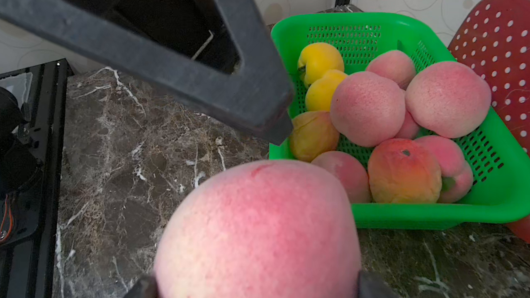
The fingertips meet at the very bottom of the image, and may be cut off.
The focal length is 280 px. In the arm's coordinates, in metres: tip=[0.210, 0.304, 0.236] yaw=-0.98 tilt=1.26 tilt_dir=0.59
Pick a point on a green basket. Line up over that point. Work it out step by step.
Green basket: pixel (504, 196)
Spot straight below the gripper: (259, 288)
Gap right in the picture ≈ 0.243 m
Gap up in the picture ≈ 0.124 m
Picture right, in the arm's axes = (cos(yaw), sin(yaw)) = (cos(-0.98), sin(-0.98)) = (0.557, -0.830)
Picture up, in the arm's axes = (-sin(yaw), cos(yaw)) = (0.830, 0.557)
Move = gap right × picture right + gap up × picture up = 0.243 × (0.557, -0.830) + 0.124 × (0.830, 0.557) = (0.238, -0.133) m
Target = tip + move = (0.210, 0.304) + (0.238, -0.133) = (0.448, 0.171) m
Length of the move = √(0.238² + (-0.133)²) = 0.273 m
Lined up before the move (within 0.02 m)? 0.273 ≥ 0.02, so no
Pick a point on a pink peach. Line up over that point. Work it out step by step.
Pink peach: pixel (368, 105)
Spot straight below the gripper: (259, 288)
Gap right in the picture ≈ 0.117 m
Gap up in the picture ≈ 0.202 m
Picture right, in the arm's axes = (cos(yaw), sin(yaw)) = (cos(-0.98), sin(-0.98)) = (0.557, -0.830)
Picture up, in the arm's axes = (-sin(yaw), cos(yaw)) = (0.830, 0.557)
Move = gap right × picture right + gap up × picture up = 0.117 × (0.557, -0.830) + 0.202 × (0.830, 0.557) = (0.233, 0.015) m
Target = tip + move = (0.210, 0.304) + (0.233, 0.015) = (0.443, 0.319) m
Length of the move = √(0.233² + 0.015²) = 0.233 m
Lined up before the move (within 0.02 m)? 0.233 ≥ 0.02, so no
